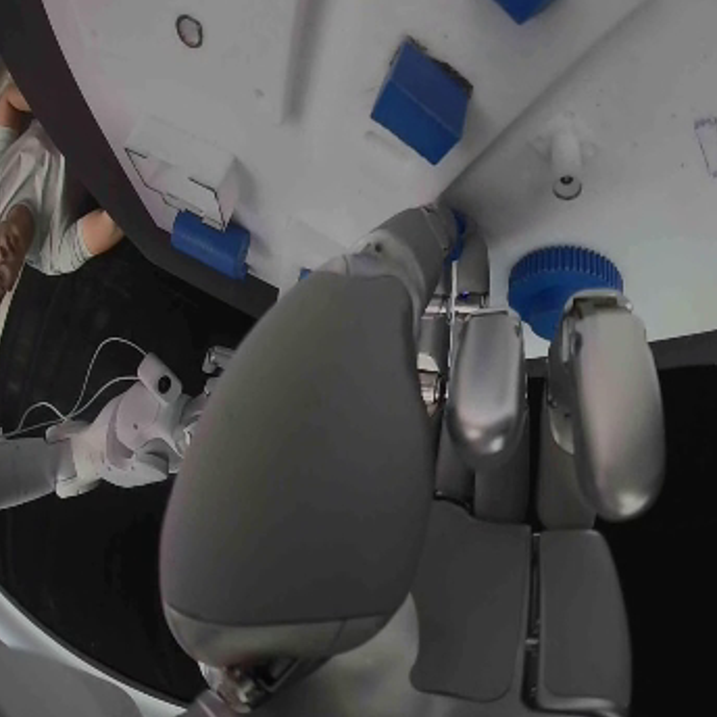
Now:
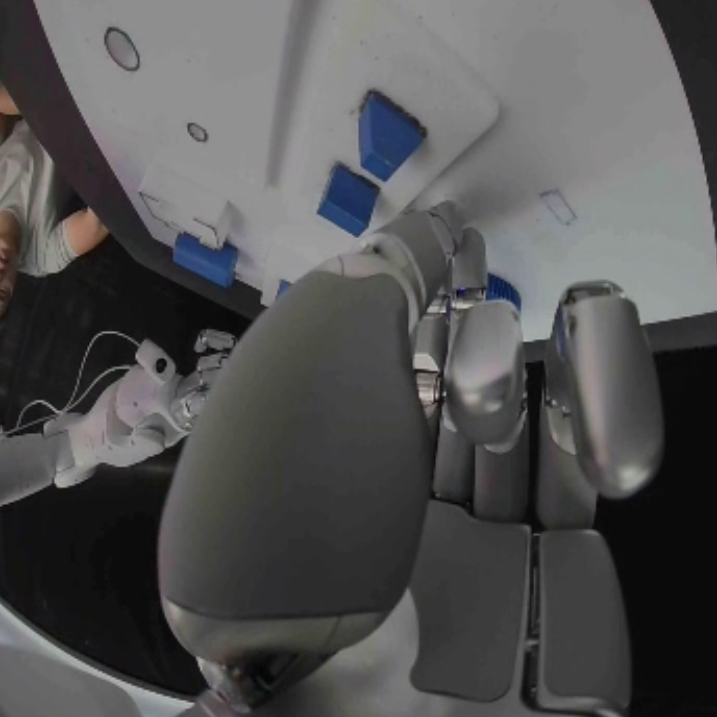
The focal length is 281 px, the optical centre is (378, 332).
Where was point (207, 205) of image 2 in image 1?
[207, 160]
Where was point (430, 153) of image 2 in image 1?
[572, 14]
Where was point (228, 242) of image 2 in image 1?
[236, 220]
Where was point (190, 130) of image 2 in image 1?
[181, 29]
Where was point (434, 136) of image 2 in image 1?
out of view
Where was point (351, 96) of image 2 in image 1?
out of view
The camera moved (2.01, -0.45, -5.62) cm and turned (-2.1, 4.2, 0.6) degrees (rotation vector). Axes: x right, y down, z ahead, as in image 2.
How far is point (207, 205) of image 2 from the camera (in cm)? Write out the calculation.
Match in image 1: (207, 160)
Lens distortion: too large to triangulate
Depth by eye: about 17.1 cm
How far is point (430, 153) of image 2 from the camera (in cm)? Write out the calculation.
Match in image 1: (572, 14)
Lens distortion: too large to triangulate
Depth by eye: about 9.4 cm
